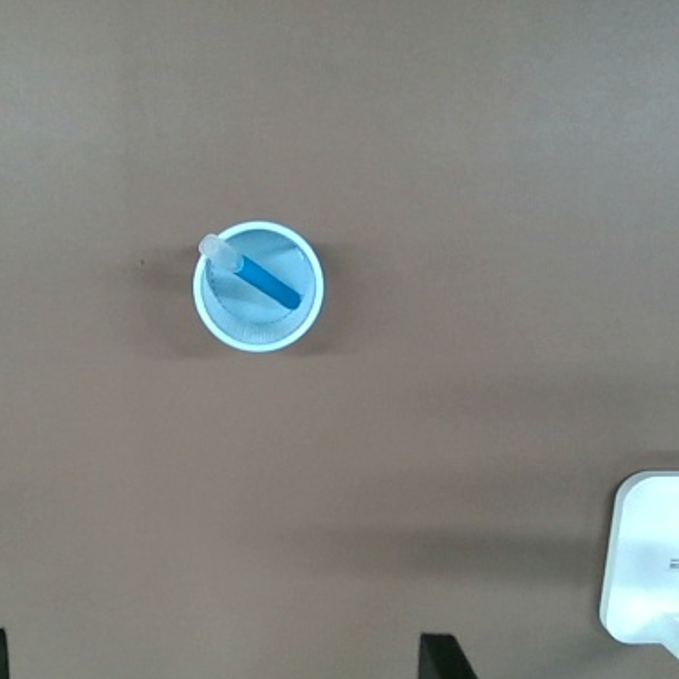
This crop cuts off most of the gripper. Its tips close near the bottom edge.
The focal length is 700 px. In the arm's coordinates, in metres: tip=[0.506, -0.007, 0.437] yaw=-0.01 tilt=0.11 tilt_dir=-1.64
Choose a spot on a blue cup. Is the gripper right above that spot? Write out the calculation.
Blue cup: at (228, 322)
Spot straight below the gripper: (251, 349)
Error right in the picture ≈ -0.017 m
Error up in the picture ≈ 0.028 m
Picture right, in the arm's axes = (cos(yaw), sin(yaw)) = (cos(-0.01), sin(-0.01)) = (1.000, -0.010)
Picture up, in the arm's axes = (-sin(yaw), cos(yaw)) = (0.010, 1.000)
Move = error right * picture right + error up * picture up = -0.017 * (1.000, -0.010) + 0.028 * (0.010, 1.000) = (-0.017, 0.028) m
New position = tip + move = (0.506, -0.007) + (-0.017, 0.028) = (0.489, 0.021) m
Distance to move = sqrt((-0.017)^2 + 0.028^2) = 0.033 m
Lined up (within 0.02 m)? 0.033 >= 0.02, so no
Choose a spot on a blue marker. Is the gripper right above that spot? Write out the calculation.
Blue marker: at (259, 277)
Spot straight below the gripper: (251, 349)
Error right in the picture ≈ 0.007 m
Error up in the picture ≈ 0.064 m
Picture right, in the arm's axes = (cos(yaw), sin(yaw)) = (cos(-0.01), sin(-0.01)) = (1.000, -0.010)
Picture up, in the arm's axes = (-sin(yaw), cos(yaw)) = (0.010, 1.000)
Move = error right * picture right + error up * picture up = 0.007 * (1.000, -0.010) + 0.064 * (0.010, 1.000) = (0.008, 0.064) m
New position = tip + move = (0.506, -0.007) + (0.008, 0.064) = (0.514, 0.057) m
Distance to move = sqrt(0.008^2 + 0.064^2) = 0.064 m
Lined up (within 0.02 m)? 0.064 >= 0.02, so no
